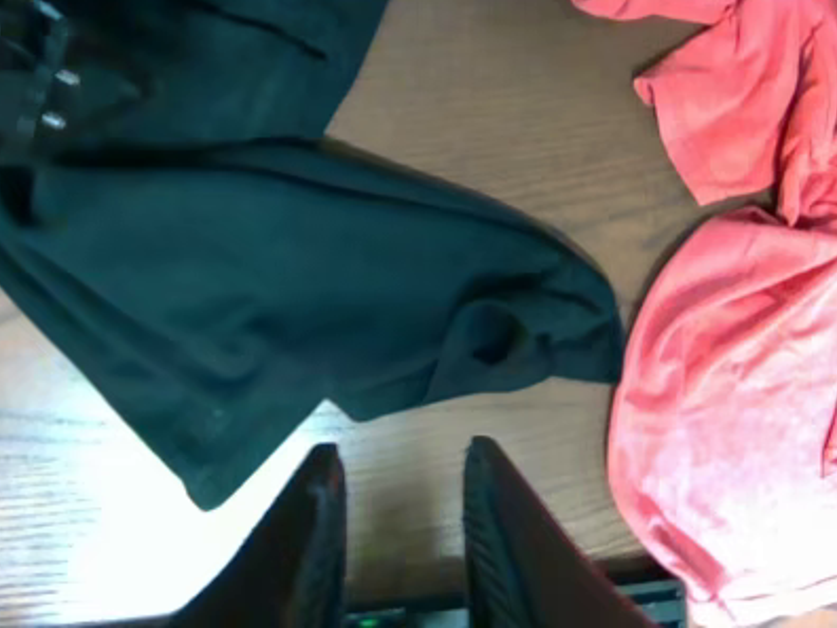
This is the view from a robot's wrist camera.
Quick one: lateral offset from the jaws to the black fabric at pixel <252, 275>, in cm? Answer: 8.8 centimetres to the left
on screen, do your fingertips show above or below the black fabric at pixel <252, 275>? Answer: Below
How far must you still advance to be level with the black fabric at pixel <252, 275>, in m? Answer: Approx. 0.286 metres
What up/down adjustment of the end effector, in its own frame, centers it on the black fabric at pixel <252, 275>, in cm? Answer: 11.3 centimetres down
